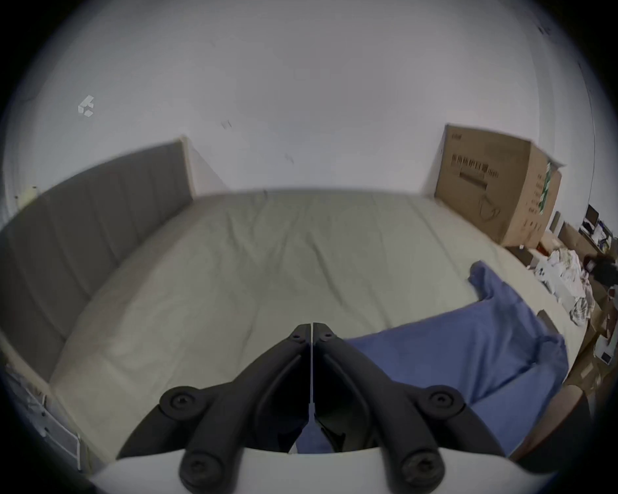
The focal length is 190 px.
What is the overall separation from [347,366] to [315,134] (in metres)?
0.990

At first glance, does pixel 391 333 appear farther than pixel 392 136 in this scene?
No

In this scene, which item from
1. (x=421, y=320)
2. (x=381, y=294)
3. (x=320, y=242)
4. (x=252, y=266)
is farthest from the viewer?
(x=320, y=242)

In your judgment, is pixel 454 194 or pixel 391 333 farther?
pixel 454 194

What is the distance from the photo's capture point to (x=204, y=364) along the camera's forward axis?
23.1 centimetres

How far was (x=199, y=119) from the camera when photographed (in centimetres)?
73.6

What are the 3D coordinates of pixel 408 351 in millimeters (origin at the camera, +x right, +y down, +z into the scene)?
(163, 171, 247)

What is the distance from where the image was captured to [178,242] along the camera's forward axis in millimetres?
548

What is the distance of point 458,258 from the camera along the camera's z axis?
45.7 cm

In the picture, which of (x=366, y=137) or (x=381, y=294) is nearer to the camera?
(x=381, y=294)

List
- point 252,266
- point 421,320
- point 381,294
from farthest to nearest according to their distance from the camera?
1. point 252,266
2. point 381,294
3. point 421,320

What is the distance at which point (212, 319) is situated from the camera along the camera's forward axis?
30.8 centimetres

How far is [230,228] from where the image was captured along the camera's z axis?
61.3 centimetres

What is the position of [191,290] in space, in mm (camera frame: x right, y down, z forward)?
(-268, 98, 369)

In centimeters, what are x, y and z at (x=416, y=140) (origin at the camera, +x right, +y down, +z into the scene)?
(60.5, -60.5, 83.6)

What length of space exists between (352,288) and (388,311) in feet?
0.297

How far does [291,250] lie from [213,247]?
0.243 meters

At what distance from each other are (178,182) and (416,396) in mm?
1073

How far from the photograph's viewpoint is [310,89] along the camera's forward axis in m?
0.706

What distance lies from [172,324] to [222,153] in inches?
35.16

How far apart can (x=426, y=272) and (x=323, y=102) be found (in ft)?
2.884

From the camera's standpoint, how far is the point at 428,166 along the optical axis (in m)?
0.914

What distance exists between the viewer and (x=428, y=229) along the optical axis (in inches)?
24.13
